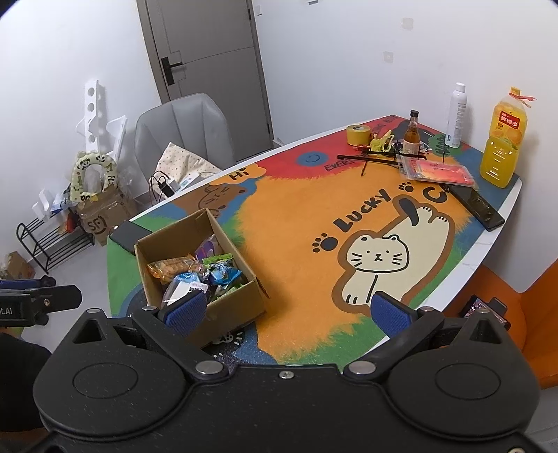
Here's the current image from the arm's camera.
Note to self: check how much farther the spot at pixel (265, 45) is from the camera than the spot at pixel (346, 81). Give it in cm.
Around 47cm
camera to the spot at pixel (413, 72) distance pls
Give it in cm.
Around 81cm
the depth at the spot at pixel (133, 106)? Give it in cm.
Around 153cm
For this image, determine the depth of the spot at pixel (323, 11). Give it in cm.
Around 100cm
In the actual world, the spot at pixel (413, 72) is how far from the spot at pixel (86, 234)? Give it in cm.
Around 239cm
